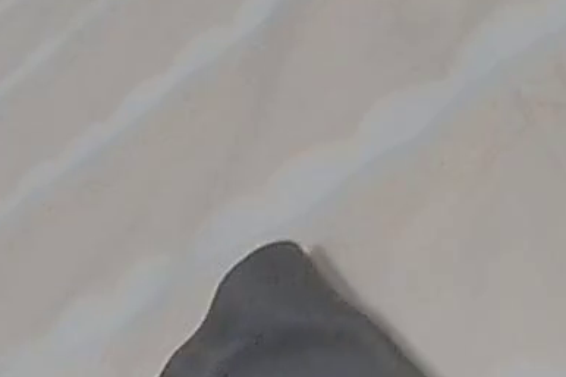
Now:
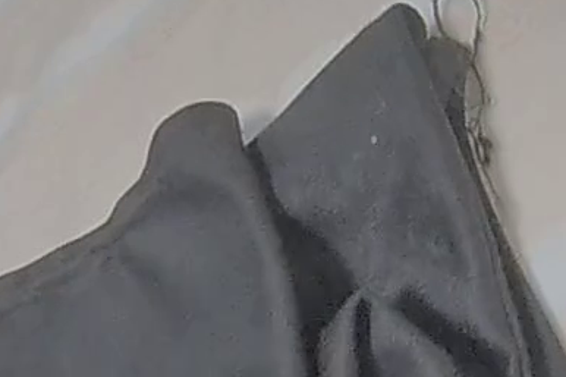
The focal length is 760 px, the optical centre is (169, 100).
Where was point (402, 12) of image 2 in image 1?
out of view
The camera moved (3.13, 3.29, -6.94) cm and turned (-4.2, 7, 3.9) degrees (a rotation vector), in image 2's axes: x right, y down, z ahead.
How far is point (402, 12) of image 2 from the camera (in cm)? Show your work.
Same point in image 1: out of view, so can't triangulate
Estimated depth: about 16.9 cm
